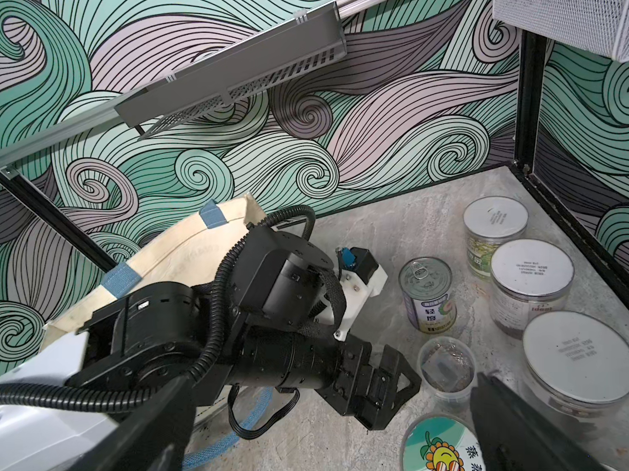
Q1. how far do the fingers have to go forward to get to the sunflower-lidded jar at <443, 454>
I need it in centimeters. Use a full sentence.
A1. The forward distance from the fingertips along the gripper's pointing direction to the sunflower-lidded jar at <443, 454> is 9.5 cm.

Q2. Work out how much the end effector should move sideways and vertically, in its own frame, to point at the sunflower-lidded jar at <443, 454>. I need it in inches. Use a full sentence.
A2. The sideways and vertical offset from the gripper's axis to the sunflower-lidded jar at <443, 454> is 4.3 in right and 8.5 in down.

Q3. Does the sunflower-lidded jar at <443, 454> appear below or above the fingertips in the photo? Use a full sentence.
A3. In the photo, the sunflower-lidded jar at <443, 454> is below the fingertips.

